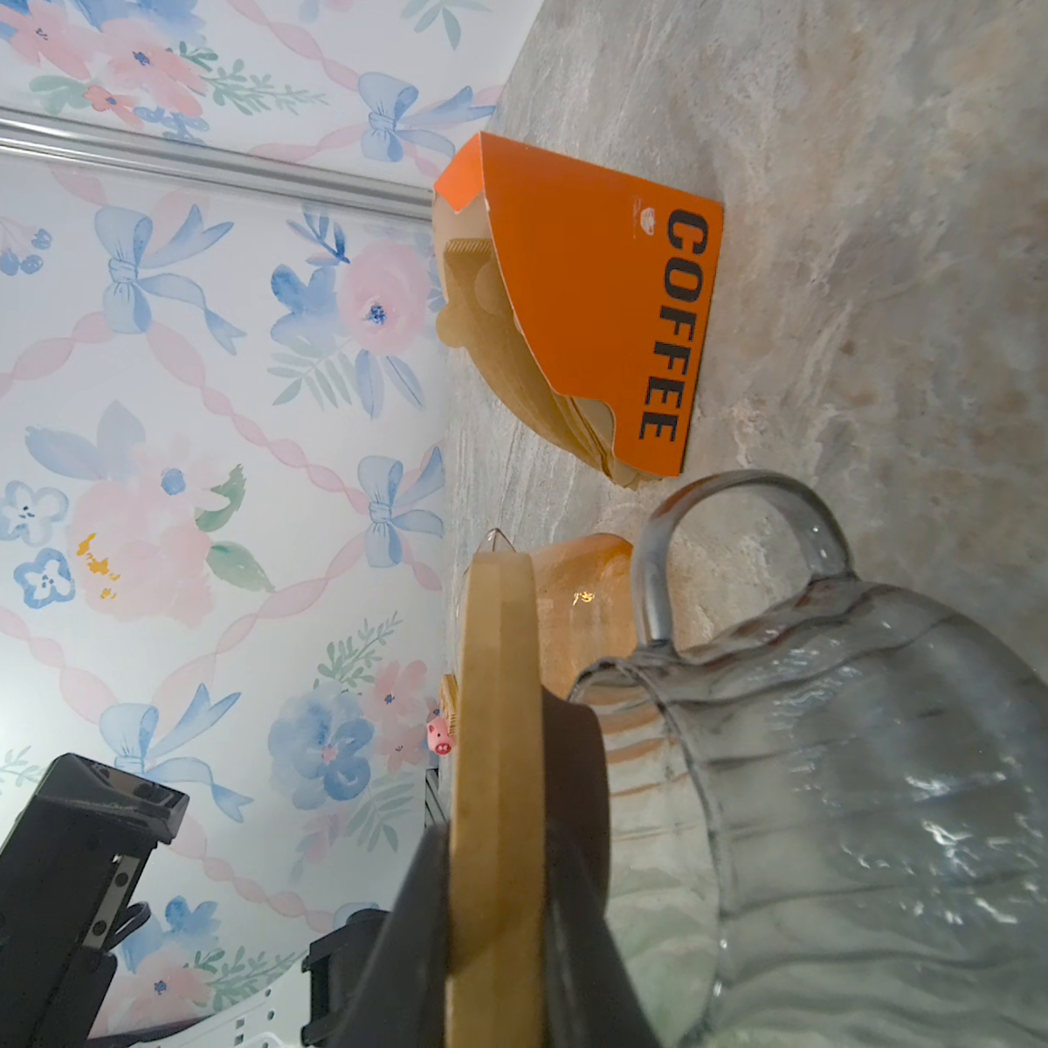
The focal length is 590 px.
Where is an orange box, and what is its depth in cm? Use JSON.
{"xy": [603, 242], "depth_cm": 22.7}
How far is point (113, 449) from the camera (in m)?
0.699
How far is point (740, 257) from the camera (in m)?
0.242
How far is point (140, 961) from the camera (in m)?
0.708
